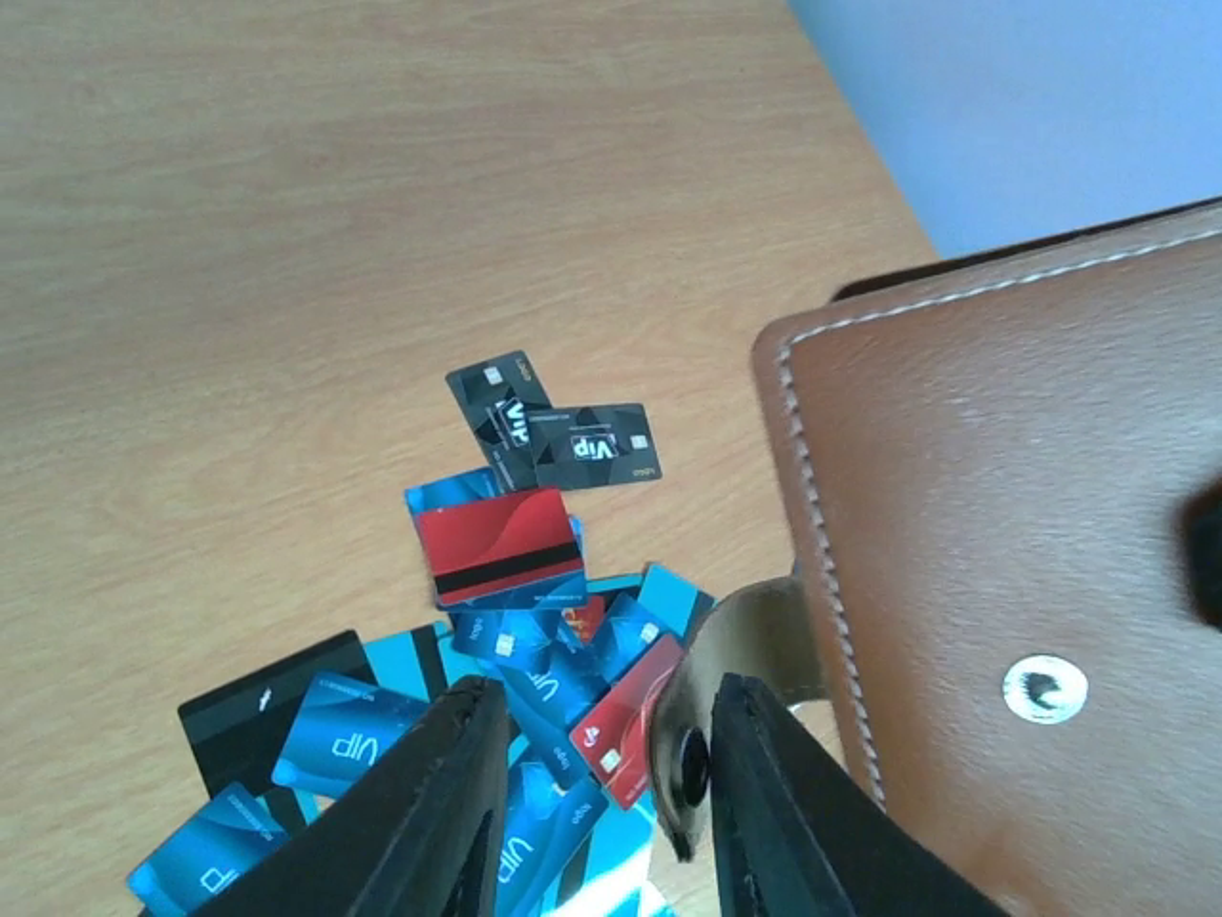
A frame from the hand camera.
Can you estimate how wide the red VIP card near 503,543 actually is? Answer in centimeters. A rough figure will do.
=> 5 centimeters.
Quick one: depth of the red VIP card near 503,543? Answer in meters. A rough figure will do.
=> 0.42 meters.
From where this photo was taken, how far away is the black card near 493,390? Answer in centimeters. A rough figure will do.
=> 46 centimeters.
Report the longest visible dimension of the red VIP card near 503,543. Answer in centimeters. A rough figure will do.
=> 8 centimeters.
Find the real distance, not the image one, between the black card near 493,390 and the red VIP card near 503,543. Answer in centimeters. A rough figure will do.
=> 10 centimeters.
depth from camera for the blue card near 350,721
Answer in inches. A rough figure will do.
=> 14 inches.
